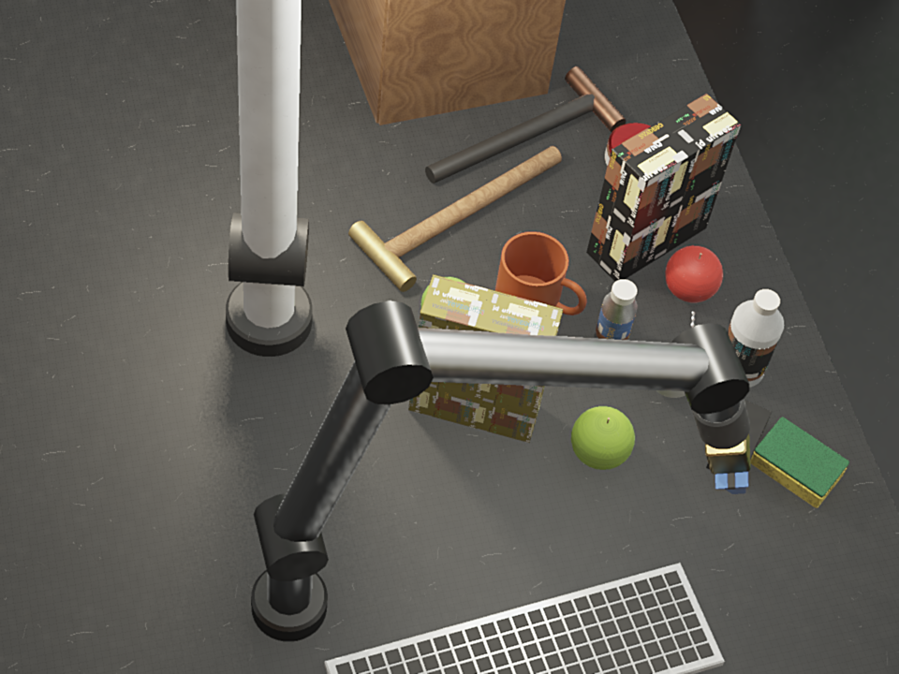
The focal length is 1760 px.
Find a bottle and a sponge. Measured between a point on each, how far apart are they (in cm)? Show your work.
Bottle: at (757, 333), depth ≈ 214.4 cm
Sponge: at (799, 461), depth ≈ 213.9 cm
Offset in the image plane ≈ 16.3 cm
Depth offset = 214.4 - 213.9 = 0.5 cm
Straight-line distance = sqrt(offset in the image plane^2 + depth offset^2) = sqrt(16.3^2 + 0.5^2) = 16.3 cm
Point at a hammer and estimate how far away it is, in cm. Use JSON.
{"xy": [534, 127], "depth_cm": 241.8}
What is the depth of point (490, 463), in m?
2.139
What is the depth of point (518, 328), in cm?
199.8
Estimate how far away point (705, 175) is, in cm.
224.1
